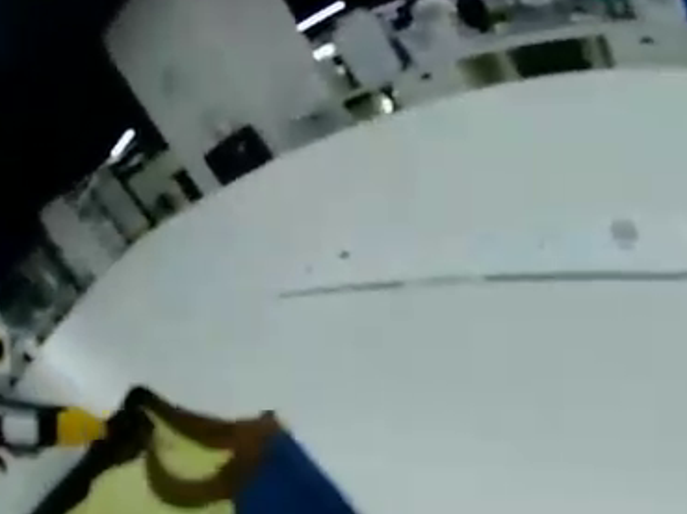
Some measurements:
the white pillar at [225, 52] camera range (millimetres)	2323
depth reading for the blue shoulder at [290, 507] (millimetres)	132
depth at the thin pale template strip at [504, 257] (millimetres)	218
depth to the surface at [123, 225] (millimetres)	5126
estimated depth of the surface at [645, 138] (millimetres)	270
the surface at [234, 435] camera depth (millimetres)	190
range to the surface at [585, 398] (millimetres)	120
viewer distance to the surface at [158, 108] (millimetres)	2717
